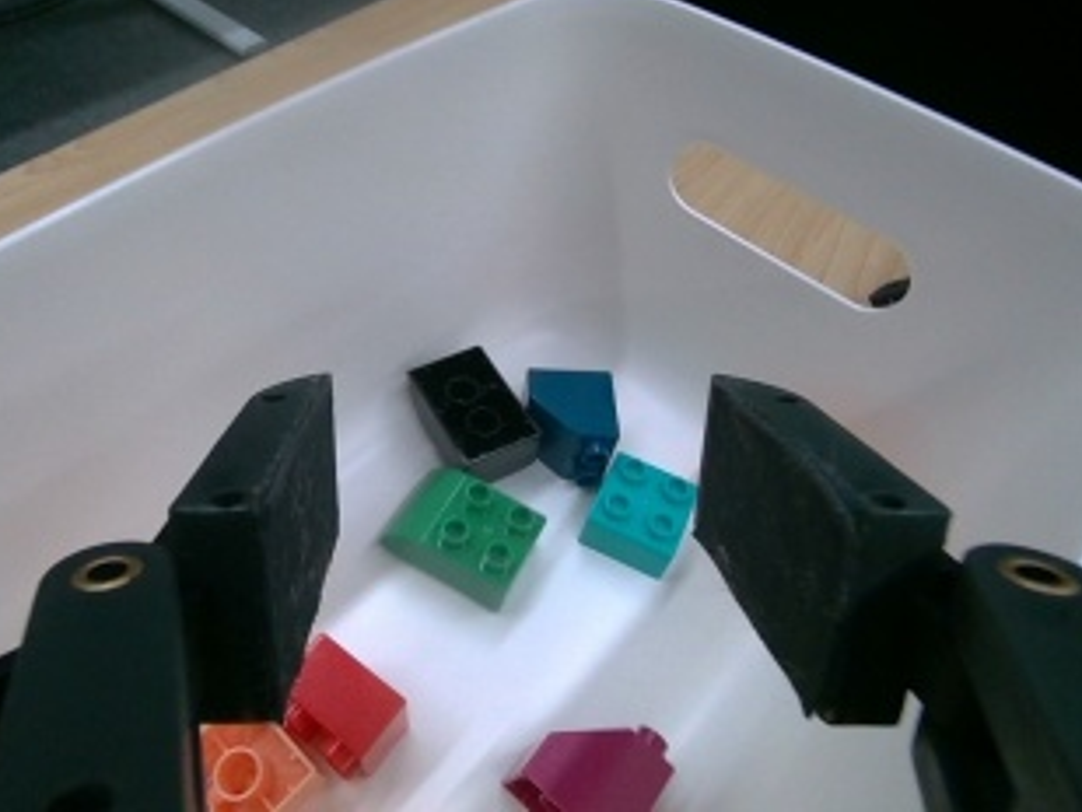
Input: On screen, relative to the green brick at pixel column 467, row 537, is the orange brick at pixel column 250, row 771 up or down?
Output: down
Input: For moving the dark blue brick at pixel column 576, row 407 to the green brick at pixel column 467, row 537, state the direction in the image: up or down.
Output: down
Input: If the robot picked up the red brick at pixel column 348, row 708 and carried it over to the green brick at pixel column 467, row 537, would it move up or down in the image?
Output: up
